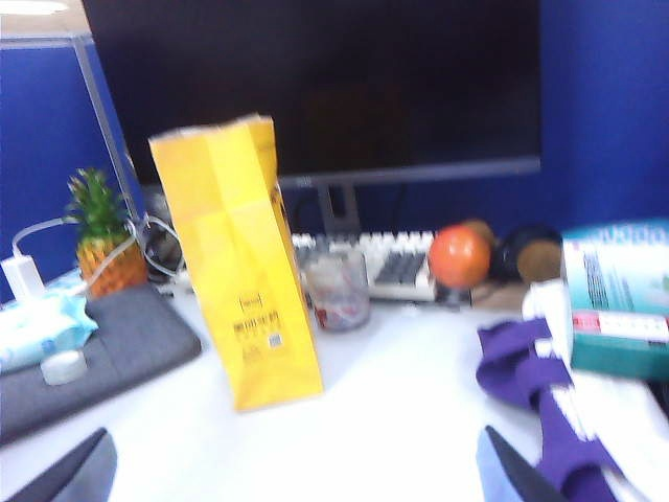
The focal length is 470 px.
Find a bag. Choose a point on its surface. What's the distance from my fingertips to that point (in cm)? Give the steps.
Where the fingertips would meet: at (296, 434), depth ≈ 9.6 cm
Bag: at (234, 263), depth ≈ 44.0 cm
Forward = object depth − fingertip depth = 44.0 − 9.6 = 34.4 cm
Right of the fingertips ≈ -8.9 cm
Down from the fingertips ≈ -2.5 cm
Distance = √(forward² + right² + down²) = √(34.4² + (-8.9)² + (-2.5)²) = 35.6 cm
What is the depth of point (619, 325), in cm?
36.3
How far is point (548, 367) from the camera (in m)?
0.384
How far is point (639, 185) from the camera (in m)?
0.626
